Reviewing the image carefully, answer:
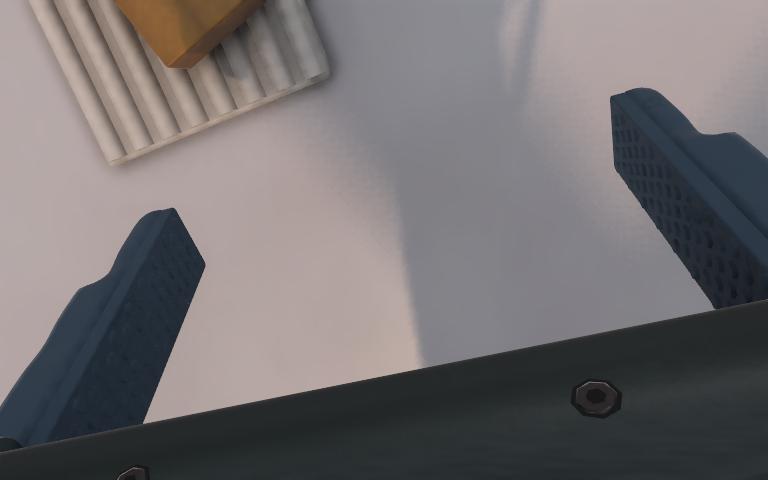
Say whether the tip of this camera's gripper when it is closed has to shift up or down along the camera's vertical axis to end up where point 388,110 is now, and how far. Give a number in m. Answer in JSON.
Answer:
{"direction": "up", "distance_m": 0.037}

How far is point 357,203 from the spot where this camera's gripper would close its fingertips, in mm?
90

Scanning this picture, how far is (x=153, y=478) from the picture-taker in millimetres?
65

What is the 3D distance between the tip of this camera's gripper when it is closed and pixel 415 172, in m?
0.085

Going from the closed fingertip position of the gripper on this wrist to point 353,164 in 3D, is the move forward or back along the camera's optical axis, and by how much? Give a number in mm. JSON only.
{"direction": "forward", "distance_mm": 85}

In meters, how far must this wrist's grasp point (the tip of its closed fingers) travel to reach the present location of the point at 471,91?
0.091

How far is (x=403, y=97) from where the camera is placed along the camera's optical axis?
0.750ft

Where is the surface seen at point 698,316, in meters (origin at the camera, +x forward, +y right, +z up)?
(0.063, 0.033, -0.008)

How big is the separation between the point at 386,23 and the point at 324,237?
8.7 centimetres

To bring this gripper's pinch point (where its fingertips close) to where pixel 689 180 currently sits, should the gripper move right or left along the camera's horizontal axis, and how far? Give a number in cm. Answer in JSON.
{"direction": "right", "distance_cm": 5.2}

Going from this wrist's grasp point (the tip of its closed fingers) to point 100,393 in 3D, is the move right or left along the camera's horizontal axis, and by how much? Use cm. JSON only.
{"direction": "left", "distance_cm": 5.4}

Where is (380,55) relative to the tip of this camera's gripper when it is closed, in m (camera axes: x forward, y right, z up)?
(0.073, -0.003, 0.057)

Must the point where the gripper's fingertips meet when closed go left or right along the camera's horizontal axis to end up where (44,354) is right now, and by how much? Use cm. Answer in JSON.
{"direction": "left", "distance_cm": 6.7}

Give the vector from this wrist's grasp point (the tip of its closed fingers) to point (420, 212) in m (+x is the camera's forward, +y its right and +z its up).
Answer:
(0.087, 0.013, -0.002)

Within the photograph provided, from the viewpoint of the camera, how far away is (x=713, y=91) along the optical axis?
21.8 centimetres

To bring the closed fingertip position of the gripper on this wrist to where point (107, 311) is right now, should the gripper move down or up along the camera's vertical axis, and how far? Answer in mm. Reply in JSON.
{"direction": "down", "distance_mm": 28}

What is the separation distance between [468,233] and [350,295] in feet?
0.185

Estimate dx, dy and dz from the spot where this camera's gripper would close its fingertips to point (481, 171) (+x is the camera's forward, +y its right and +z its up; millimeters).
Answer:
(81, 37, 13)

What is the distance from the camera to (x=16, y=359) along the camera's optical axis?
0.899 feet

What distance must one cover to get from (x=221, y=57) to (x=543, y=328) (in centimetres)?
16.8
